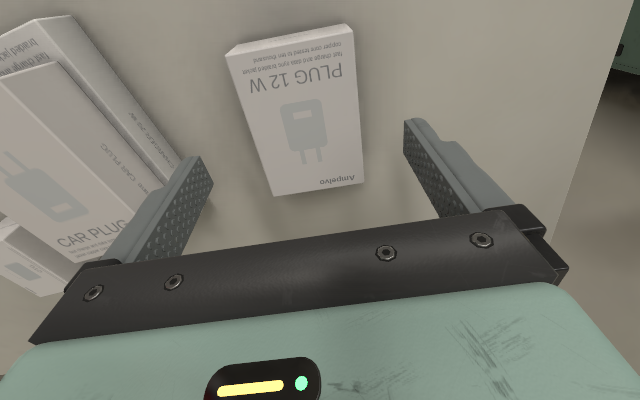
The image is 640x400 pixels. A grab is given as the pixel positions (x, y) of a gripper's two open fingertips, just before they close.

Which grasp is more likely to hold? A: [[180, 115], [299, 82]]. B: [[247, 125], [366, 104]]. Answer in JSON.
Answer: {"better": "B", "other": "finger_hits_object"}

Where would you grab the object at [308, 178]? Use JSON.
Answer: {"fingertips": [[245, 125], [367, 103]]}

